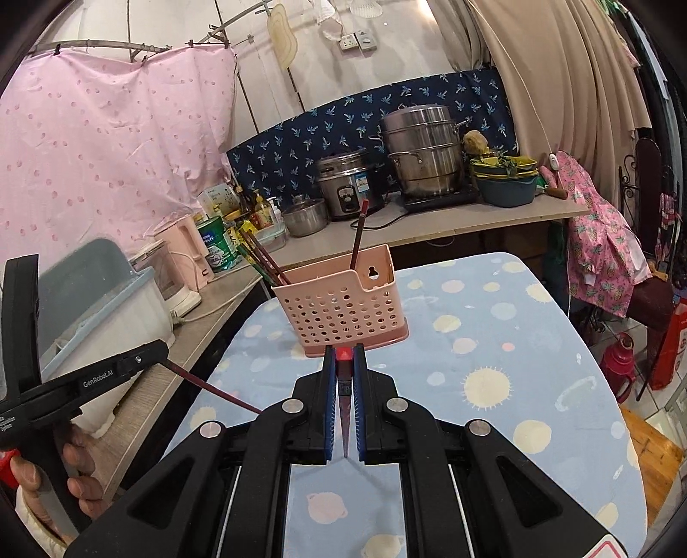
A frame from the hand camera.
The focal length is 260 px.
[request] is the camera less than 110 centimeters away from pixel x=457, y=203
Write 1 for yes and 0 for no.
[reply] 1
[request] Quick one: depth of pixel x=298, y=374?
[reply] 42.6 centimeters.
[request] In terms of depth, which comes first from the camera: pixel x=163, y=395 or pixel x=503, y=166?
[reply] Pixel x=163, y=395.
